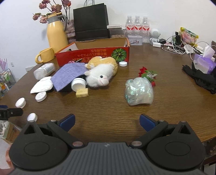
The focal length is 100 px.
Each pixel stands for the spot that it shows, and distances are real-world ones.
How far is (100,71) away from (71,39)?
627 millimetres

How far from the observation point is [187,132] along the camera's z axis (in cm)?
6.2

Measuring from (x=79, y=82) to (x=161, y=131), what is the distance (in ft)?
0.709

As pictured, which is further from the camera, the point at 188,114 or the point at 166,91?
the point at 166,91

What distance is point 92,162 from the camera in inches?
1.58

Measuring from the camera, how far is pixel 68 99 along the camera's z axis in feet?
0.823

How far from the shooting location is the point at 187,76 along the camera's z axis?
0.961ft

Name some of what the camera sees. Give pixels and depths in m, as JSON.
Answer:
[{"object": "plush sheep", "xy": [100, 75], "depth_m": 0.249}]

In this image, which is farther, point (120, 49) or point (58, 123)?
point (120, 49)

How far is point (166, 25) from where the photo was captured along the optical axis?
0.590 m

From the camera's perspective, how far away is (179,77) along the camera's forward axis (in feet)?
0.956

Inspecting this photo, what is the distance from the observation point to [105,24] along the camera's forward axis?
1.938 feet

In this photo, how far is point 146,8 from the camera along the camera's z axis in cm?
54.2

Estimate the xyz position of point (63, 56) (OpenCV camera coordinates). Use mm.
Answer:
(-195, -148, 396)

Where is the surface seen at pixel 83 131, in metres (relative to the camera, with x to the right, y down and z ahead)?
(-0.045, 0.078, 0.177)

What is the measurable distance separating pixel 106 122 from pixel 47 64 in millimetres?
354

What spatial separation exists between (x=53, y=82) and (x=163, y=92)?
0.309 m

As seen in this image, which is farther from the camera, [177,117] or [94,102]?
[94,102]
